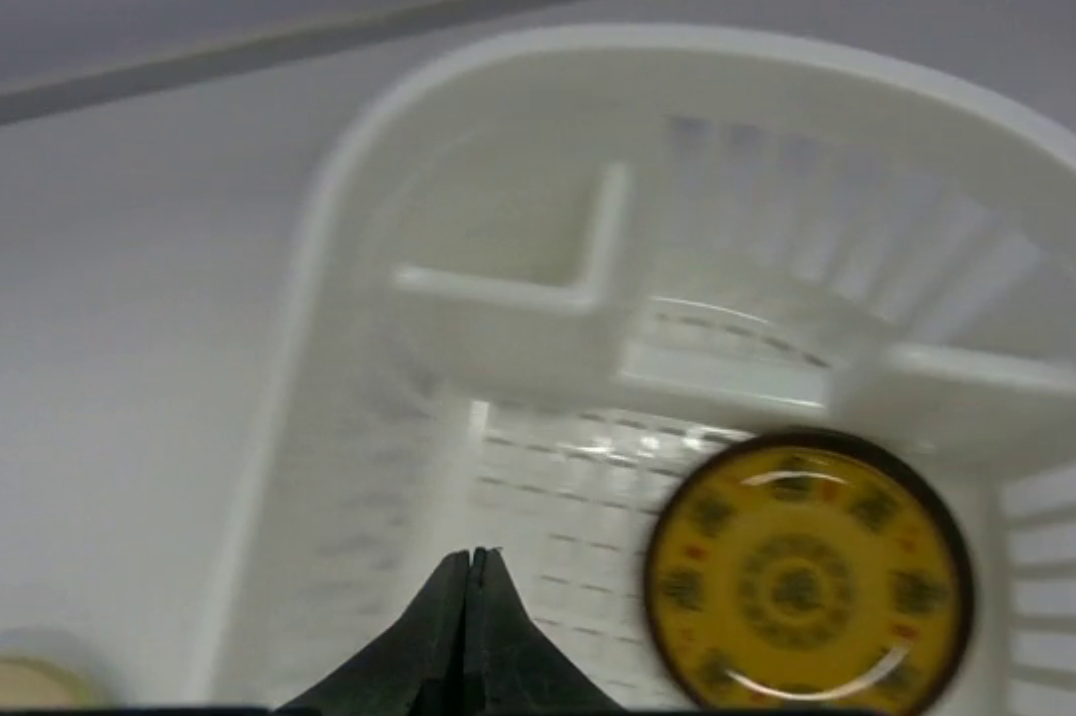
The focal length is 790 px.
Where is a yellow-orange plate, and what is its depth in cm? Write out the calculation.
Pixel: (808, 579)
Edge pixels: (644, 561), (972, 581)
Apparent size = sqrt((972 - 644)^2 + (581 - 561)^2) = 329 px
True size: about 14.2 cm
Distance from the camera = focal length * true size / apparent size = 790 * 14.2 / 329 = 34.1 cm
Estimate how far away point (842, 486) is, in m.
0.36
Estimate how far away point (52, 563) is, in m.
0.47
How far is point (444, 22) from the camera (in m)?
0.48
